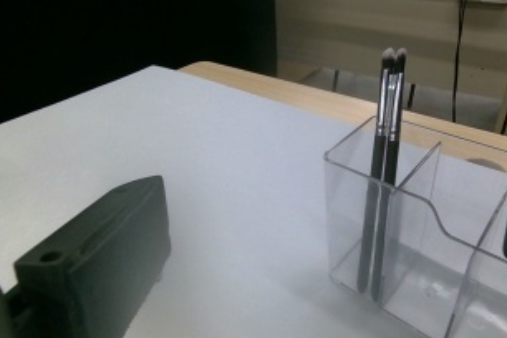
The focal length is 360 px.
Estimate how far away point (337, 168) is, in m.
0.188
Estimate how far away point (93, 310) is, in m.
0.061
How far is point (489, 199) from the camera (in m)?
0.198
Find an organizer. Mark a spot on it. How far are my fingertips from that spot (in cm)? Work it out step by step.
Where the fingertips would meet: at (332, 185), depth ≈ 11.2 cm
Organizer: at (458, 294), depth ≈ 17.6 cm
Forward = object depth − fingertip depth = 17.6 − 11.2 = 6.4 cm
Right of the fingertips ≈ 6.7 cm
Down from the fingertips ≈ 5.7 cm
Total distance = √(forward² + right² + down²) = √(6.4² + 6.7² + 5.7²) = 10.9 cm
